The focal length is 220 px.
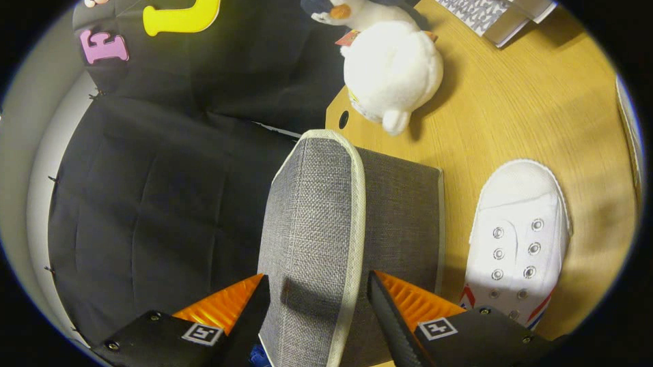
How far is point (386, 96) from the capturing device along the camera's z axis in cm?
23.8

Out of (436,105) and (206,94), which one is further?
(206,94)

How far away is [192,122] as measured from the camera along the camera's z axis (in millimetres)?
951

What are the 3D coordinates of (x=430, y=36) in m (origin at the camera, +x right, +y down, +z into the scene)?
(0.153, -0.243, 0.227)

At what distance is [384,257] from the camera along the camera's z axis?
16.4 centimetres

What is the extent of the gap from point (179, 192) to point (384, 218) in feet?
3.215

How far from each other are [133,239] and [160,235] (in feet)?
0.531

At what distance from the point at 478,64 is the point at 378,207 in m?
0.227

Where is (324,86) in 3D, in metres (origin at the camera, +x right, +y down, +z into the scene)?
(-0.005, -0.392, 0.725)

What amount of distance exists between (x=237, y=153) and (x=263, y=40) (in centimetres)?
60.5

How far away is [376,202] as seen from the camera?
171mm

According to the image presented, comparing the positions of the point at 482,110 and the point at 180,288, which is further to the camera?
the point at 180,288

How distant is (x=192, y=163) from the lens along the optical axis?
0.903 m

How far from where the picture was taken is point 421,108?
0.283 m

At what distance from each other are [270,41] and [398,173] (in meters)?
0.624

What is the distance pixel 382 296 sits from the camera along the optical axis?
0.361 ft

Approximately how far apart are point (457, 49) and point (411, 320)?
1.096 ft

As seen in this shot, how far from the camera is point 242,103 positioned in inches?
34.41

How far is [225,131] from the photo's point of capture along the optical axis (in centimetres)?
98.6

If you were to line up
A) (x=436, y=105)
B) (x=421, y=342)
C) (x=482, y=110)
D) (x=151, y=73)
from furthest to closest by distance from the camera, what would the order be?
(x=151, y=73) > (x=436, y=105) > (x=482, y=110) > (x=421, y=342)

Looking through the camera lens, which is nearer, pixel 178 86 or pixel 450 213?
pixel 450 213

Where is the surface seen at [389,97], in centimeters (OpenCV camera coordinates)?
(7.5, -11.5, 23.8)

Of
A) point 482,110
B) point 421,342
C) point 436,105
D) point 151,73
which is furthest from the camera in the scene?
point 151,73
